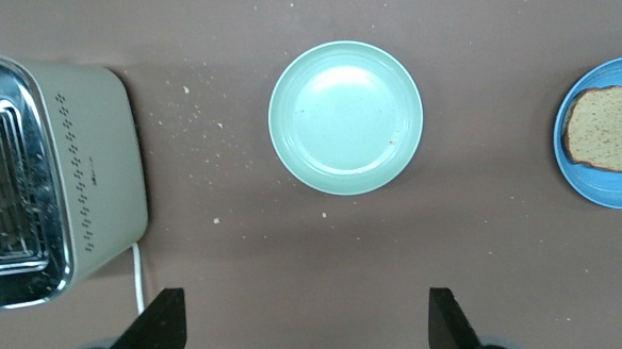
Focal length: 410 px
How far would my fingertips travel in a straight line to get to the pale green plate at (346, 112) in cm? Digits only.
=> 39.1
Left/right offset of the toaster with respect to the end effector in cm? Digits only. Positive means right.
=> -25.2
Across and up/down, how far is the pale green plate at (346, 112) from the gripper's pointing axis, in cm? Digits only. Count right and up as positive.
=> [+2.5, +6.6]
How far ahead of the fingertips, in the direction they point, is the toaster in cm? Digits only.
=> 23.8
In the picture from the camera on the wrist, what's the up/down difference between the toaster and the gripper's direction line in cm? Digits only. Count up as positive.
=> +0.5
